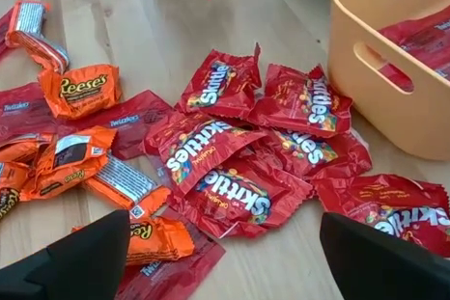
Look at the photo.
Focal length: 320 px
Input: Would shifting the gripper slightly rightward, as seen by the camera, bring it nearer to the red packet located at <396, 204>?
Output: yes
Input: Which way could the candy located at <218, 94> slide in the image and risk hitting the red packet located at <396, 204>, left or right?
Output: right
